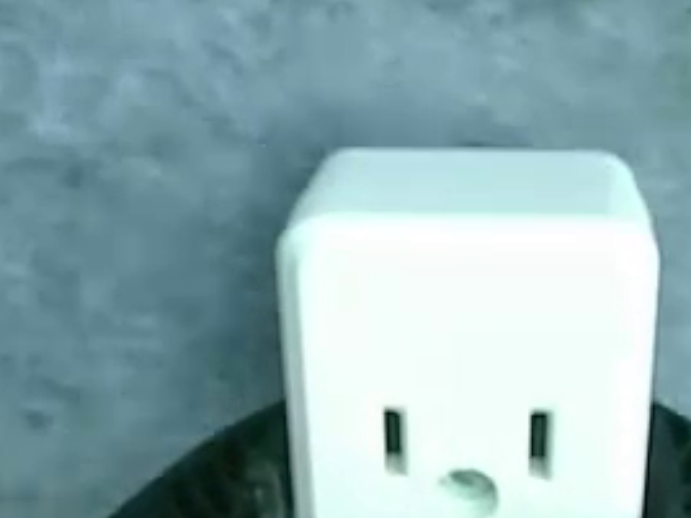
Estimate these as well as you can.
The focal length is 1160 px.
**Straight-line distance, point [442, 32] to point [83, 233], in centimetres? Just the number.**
4.7

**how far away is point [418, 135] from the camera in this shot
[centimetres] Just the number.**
12.7

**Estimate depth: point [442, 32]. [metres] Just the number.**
0.122

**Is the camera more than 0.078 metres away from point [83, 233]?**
Yes

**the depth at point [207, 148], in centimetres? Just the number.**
13.0

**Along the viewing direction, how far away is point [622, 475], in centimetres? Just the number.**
10.4

